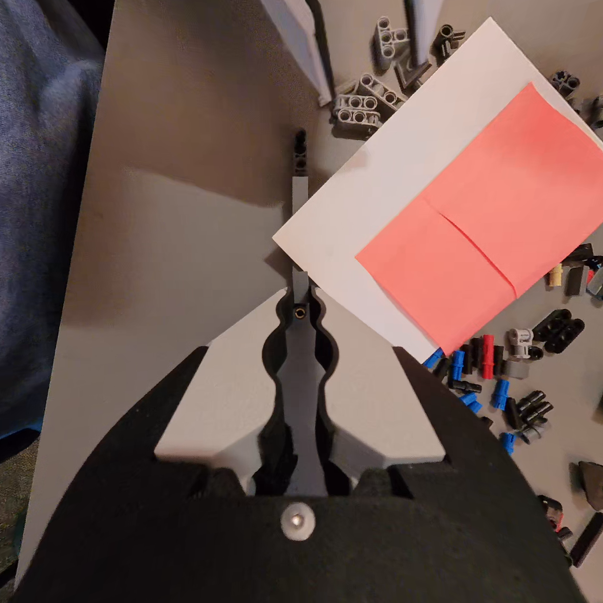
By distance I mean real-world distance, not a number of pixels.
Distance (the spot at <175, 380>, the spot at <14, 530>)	131 cm
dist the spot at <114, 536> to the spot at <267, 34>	23 cm
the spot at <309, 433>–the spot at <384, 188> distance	13 cm
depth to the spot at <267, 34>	18 cm
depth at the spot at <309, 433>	16 cm
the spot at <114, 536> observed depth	5 cm
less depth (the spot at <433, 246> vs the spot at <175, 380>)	the spot at <175, 380>
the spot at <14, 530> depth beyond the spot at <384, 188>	70 cm
